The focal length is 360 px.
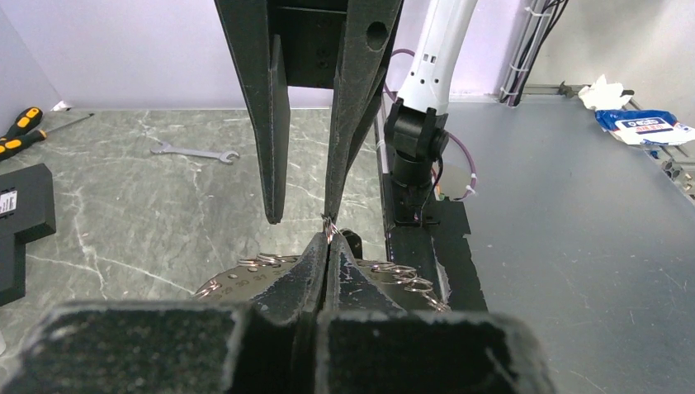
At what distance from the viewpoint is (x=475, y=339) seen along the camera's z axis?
0.032 m

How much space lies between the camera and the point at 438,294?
0.458 metres

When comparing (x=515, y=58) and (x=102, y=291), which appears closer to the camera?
(x=102, y=291)

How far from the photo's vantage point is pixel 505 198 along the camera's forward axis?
0.581 meters

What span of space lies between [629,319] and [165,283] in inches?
23.41

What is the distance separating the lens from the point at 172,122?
0.733 meters

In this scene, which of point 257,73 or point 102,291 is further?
point 102,291

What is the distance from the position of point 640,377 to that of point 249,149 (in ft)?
2.131

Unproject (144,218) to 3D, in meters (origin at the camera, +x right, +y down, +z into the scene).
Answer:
(-0.316, 0.034, 0.552)

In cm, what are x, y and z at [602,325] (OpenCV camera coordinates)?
(31.3, 15.7, 43.2)

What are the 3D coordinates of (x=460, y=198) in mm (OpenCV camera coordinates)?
(182, 3, 577)

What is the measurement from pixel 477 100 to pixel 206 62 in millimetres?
593

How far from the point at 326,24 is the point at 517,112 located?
716 millimetres

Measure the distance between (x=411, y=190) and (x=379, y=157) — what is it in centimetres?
11.1

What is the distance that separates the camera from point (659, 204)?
0.574 m

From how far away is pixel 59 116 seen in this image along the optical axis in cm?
74.4

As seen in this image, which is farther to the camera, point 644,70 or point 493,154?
point 644,70

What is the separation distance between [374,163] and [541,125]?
365 millimetres

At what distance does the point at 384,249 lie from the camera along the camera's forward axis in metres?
0.511

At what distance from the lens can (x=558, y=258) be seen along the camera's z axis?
49.9 centimetres

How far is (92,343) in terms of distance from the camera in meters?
0.032

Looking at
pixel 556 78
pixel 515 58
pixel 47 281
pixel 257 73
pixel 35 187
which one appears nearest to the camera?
pixel 257 73

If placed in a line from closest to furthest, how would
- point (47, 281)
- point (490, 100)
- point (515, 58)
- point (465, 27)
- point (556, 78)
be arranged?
point (465, 27), point (47, 281), point (515, 58), point (490, 100), point (556, 78)
